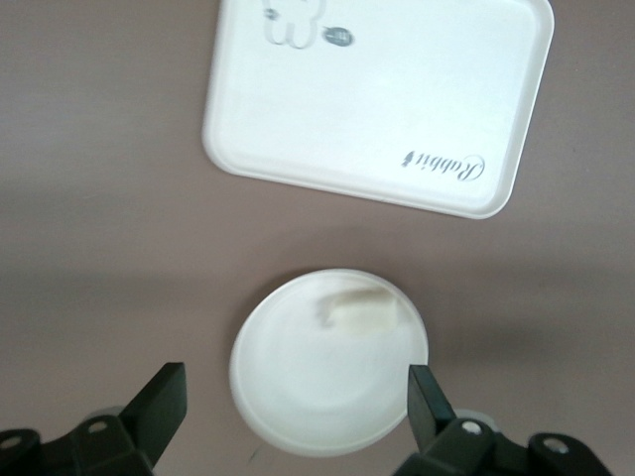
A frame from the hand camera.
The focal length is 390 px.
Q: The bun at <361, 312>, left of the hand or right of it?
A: Right
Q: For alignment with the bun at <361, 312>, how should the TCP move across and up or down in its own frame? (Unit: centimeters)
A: Right: 5.2 centimeters, down: 3.1 centimeters
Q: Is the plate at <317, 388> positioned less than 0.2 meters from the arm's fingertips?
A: No
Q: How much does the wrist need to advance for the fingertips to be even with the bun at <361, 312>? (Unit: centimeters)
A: 23.2 centimeters
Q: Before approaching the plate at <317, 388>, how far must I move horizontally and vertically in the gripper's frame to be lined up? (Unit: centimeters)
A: Right: 0.7 centimeters, down: 11.5 centimeters
